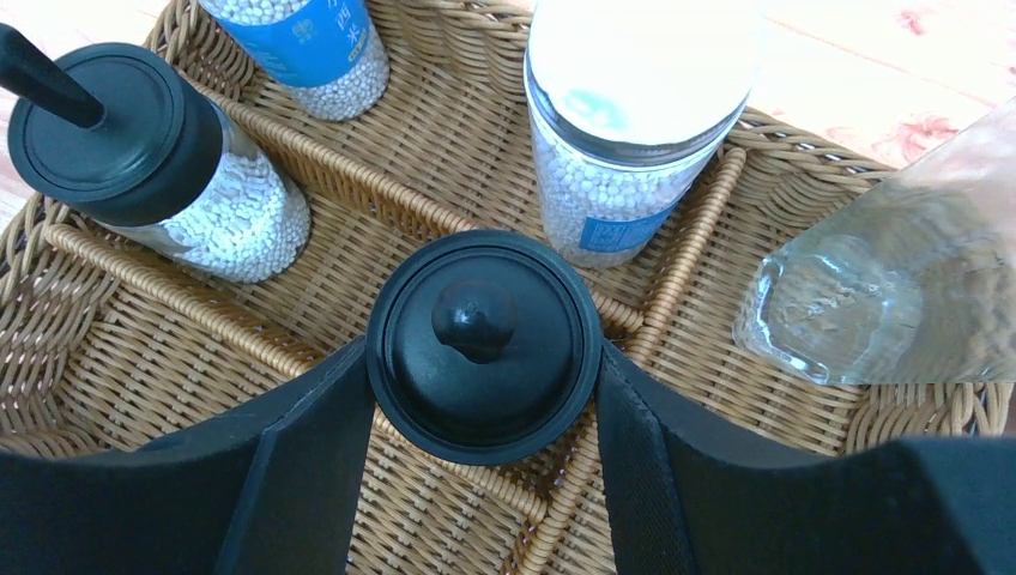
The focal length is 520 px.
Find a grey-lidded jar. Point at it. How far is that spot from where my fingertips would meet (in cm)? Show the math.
Where the fingertips would meet: at (482, 352), depth ≈ 14.9 cm
Grey-lidded jar: at (128, 149), depth ≈ 17.2 cm
Ahead = object depth − fingertip depth = 17.2 − 14.9 = 2.3 cm
Right of the fingertips ≈ -12.0 cm
Down from the fingertips ≈ -6.5 cm
Distance = √(ahead² + right² + down²) = √(2.3² + (-12.0)² + (-6.5)²) = 13.8 cm
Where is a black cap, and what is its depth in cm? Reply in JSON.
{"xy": [484, 338], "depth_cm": 10.2}
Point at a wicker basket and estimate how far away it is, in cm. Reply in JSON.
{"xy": [143, 344], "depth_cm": 27.2}
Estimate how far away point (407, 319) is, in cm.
13.4
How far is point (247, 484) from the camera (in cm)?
7.3
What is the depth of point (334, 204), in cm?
28.5
